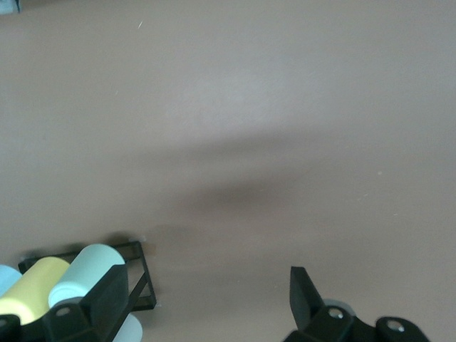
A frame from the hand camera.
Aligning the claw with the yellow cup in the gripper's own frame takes 245 millimetres left and 122 millimetres down.
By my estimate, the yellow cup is 342 millimetres from the camera.
